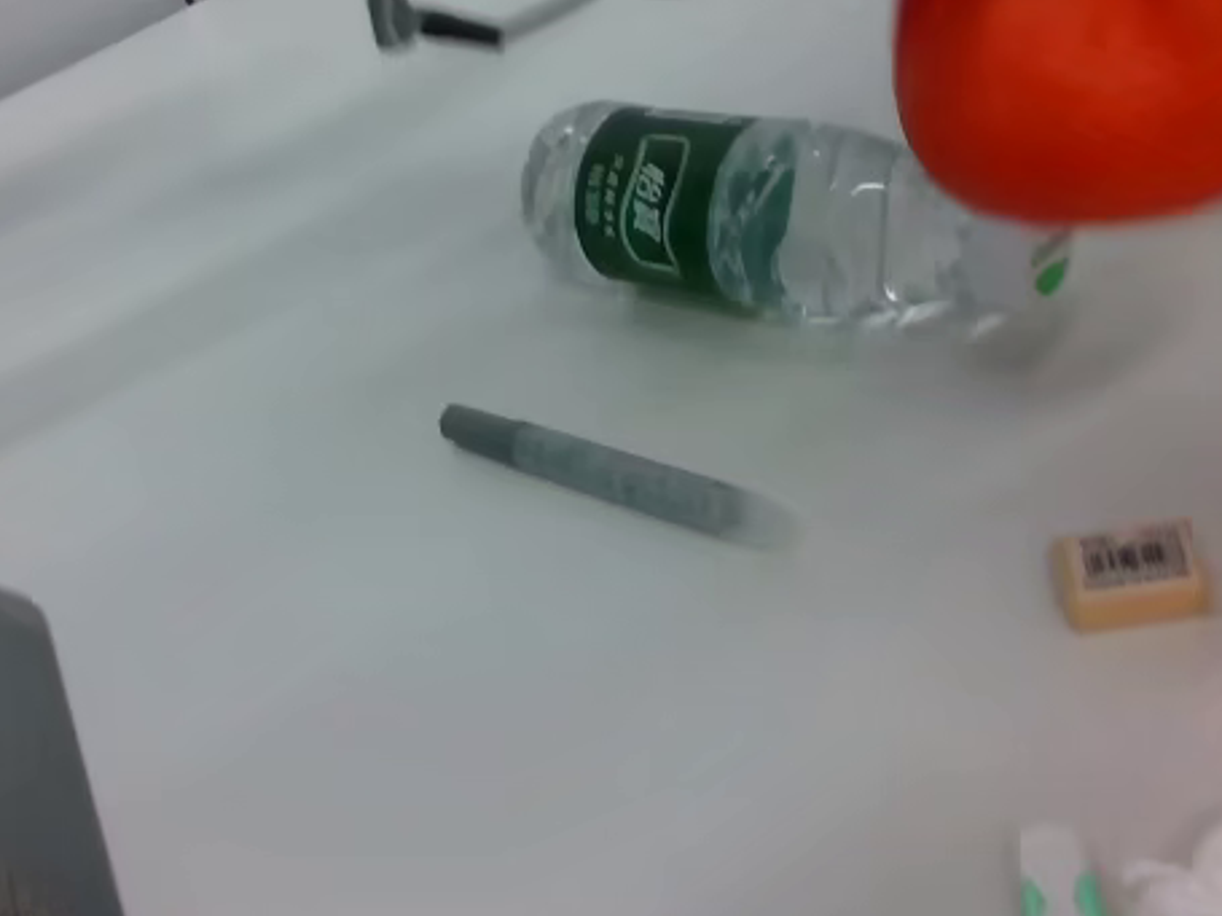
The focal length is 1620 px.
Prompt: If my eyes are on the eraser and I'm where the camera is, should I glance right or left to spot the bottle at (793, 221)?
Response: left

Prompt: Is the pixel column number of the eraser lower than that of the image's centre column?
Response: no

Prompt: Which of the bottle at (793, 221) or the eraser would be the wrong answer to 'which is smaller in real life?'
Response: the bottle

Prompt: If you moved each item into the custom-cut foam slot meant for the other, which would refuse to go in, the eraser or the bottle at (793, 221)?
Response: the bottle

